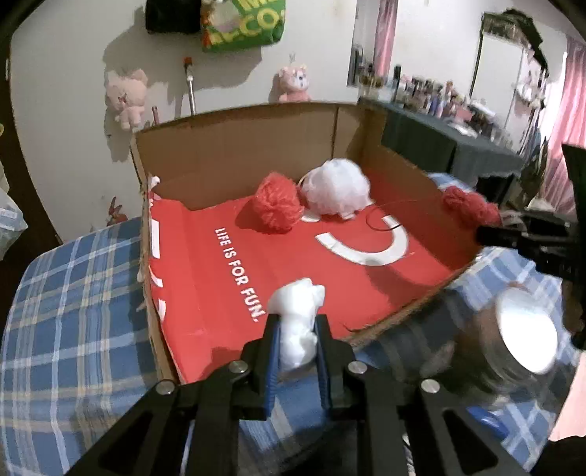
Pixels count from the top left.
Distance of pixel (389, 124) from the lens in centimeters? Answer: 104.7 cm, roughly.
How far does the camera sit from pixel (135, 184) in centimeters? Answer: Maybe 101.2 cm.
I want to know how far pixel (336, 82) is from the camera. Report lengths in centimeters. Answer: I'd say 108.6 cm.
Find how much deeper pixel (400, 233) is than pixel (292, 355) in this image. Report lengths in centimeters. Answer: It's 21.8 cm deeper.
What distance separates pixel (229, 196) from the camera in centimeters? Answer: It's 34.0 cm away.
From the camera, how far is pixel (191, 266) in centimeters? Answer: About 23.6 cm from the camera.
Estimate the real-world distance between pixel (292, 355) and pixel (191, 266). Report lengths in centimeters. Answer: roughly 17.7 cm
